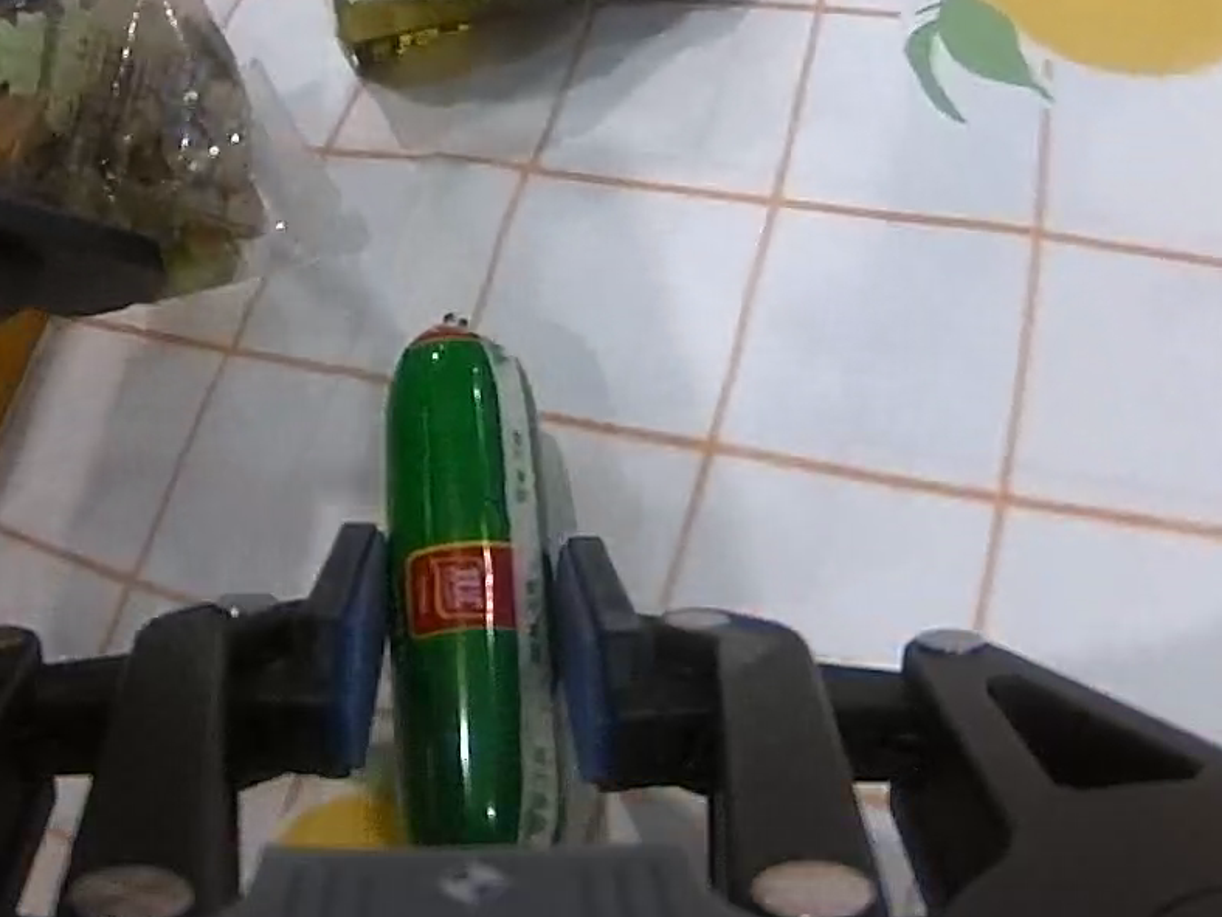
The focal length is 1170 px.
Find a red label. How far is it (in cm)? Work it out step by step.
Pixel: (462, 587)
Edge pixels: (407, 594), (515, 585)
Span in the image = sqrt((515 - 407)^2 + (594 - 585)^2) = 108 px
Actual span: about 1.3 cm
Distance = focal length * actual span / span in the image = 1170 * 1.3 / 108 = 14.1 cm
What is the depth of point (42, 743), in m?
0.08
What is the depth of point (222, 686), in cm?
8.3
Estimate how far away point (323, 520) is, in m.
0.20
